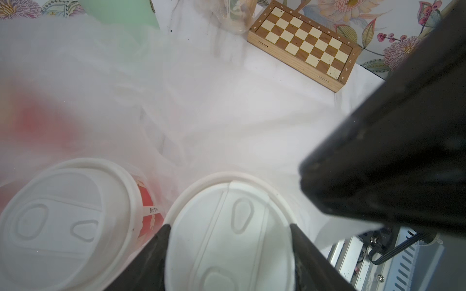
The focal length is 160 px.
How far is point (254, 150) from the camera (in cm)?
31.8
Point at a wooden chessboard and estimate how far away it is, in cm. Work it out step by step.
Location: (301, 43)
Opposite edges: (259, 17), (351, 71)
Apparent span = √((351 − 259)² + (71 − 17)²) = 107 px
Real span ≈ 23.9 cm
Depth = focal length × real span / apparent span = 160 × 23.9 / 107 = 35.7 cm
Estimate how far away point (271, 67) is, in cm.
38.2
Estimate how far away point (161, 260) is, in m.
0.08
